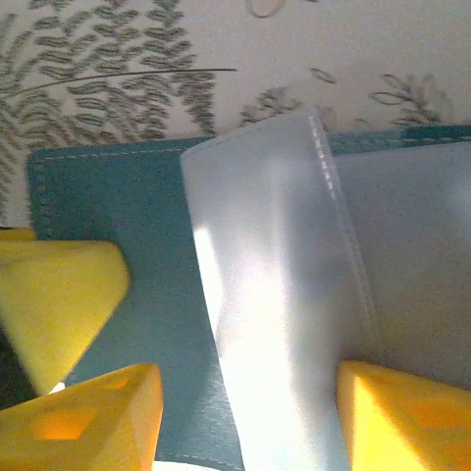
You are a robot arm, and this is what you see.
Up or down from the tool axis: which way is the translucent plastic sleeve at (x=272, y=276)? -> Up
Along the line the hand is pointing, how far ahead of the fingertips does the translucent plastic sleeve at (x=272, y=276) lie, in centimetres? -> Roughly 1.1 cm
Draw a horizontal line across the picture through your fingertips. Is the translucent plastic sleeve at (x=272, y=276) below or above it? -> Above
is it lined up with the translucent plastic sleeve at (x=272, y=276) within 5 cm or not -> Yes
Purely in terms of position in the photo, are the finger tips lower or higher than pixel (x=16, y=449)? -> Higher
